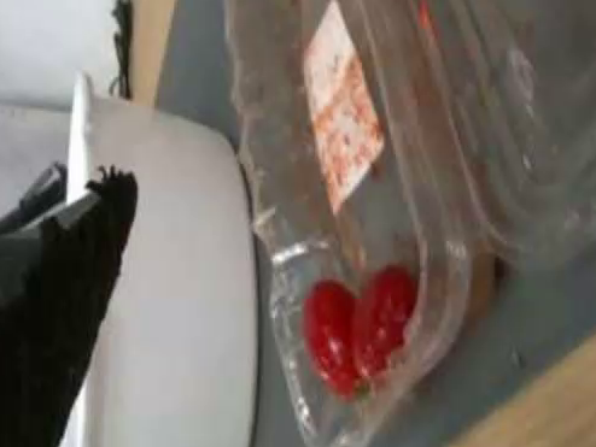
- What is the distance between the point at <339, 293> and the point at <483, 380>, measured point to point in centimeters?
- 5.5 cm
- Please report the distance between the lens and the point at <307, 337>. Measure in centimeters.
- 20.7 cm
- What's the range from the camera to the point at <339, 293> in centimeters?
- 20.2 cm
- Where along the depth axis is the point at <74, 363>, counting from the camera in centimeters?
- 10.3 cm
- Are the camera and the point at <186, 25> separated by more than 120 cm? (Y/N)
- N
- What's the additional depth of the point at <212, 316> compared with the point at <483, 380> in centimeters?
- 14.5 cm
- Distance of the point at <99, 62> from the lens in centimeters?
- 97.6 cm
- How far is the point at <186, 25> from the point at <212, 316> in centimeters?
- 27.8 cm
